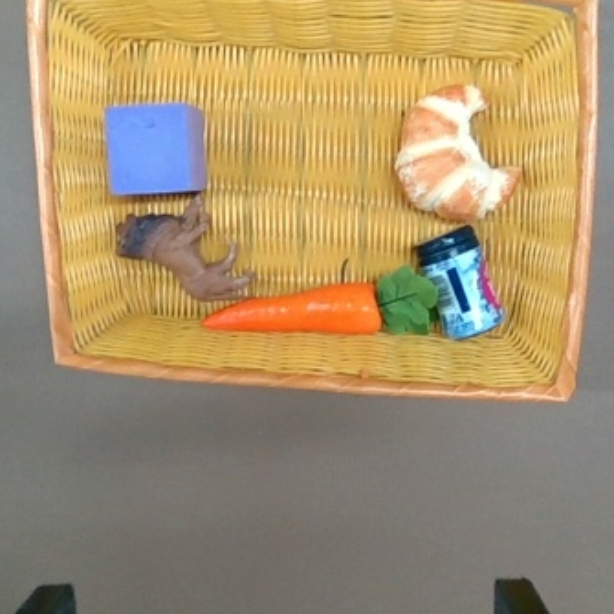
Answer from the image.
Question: Which thirds line could the brown toy animal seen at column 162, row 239 reach without crossing the centre of the frame: right or left?
Answer: left

Question: Someone named the side of the purple cube seen at column 154, row 138 that the carrot is on and got it wrong. Which side did they name, left or right?
Answer: left

